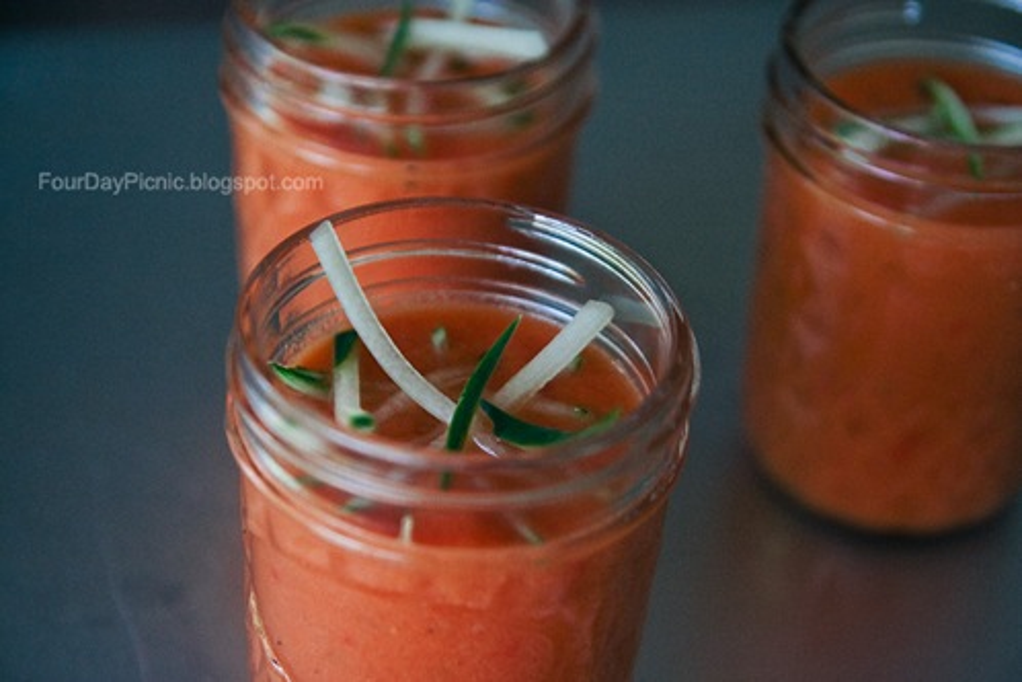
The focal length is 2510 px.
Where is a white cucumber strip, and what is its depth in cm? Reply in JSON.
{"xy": [372, 325], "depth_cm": 39.7}
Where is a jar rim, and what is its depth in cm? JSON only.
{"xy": [438, 461], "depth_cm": 36.5}
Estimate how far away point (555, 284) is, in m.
0.430
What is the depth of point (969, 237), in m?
0.457
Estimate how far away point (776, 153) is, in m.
0.487
